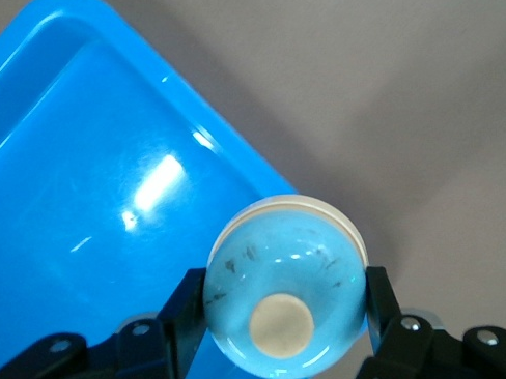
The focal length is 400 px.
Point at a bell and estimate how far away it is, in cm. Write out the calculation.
Location: (289, 277)
Edge pixels: (204, 284), (365, 290)
Apparent size = sqrt((365 - 204)^2 + (290 - 284)^2) = 161 px
True size ≈ 5.4 cm
Depth = focal length * true size / apparent size = 400 * 5.4 / 161 = 13.4 cm
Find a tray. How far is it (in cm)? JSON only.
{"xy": [83, 157], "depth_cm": 25.4}
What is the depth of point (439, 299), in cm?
26.1
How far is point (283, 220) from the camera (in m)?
0.138
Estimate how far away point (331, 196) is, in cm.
25.4
